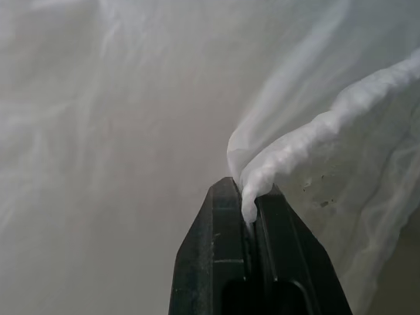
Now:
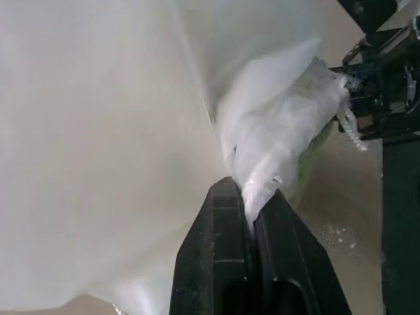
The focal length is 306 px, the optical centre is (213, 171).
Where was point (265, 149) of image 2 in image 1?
moved
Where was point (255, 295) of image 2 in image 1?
on the gripper
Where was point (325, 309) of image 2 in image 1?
on the gripper
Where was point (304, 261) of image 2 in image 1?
on the gripper
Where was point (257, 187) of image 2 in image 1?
moved
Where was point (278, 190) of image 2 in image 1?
on the gripper
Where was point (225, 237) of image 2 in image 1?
on the gripper
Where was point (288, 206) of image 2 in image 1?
on the gripper
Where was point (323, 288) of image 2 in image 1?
on the gripper
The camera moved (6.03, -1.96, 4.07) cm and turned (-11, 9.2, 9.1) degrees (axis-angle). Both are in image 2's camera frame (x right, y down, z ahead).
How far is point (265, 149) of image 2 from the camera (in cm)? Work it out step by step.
Same point in image 1: it moved, so can't triangulate
Depth by eye: about 8.0 cm
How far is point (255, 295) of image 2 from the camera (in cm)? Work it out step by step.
Same point in image 1: it moves with the camera, so can't triangulate
Depth by eye: about 6.2 cm
